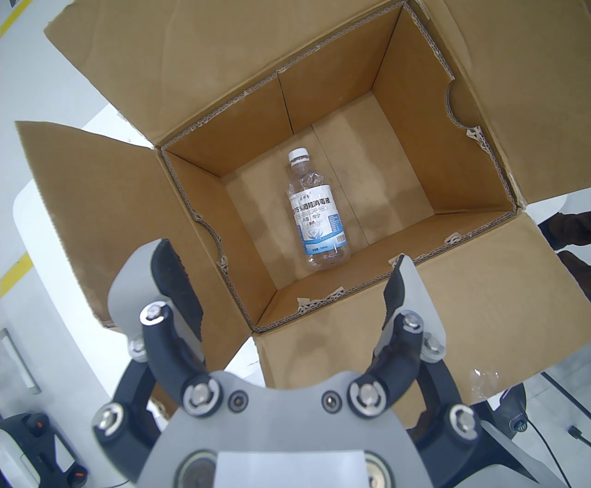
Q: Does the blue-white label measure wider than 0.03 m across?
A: yes
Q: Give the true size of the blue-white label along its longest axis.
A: 0.090 m
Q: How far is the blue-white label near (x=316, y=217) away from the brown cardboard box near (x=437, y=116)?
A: 0.183 m
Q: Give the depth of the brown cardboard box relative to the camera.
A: 0.240 m
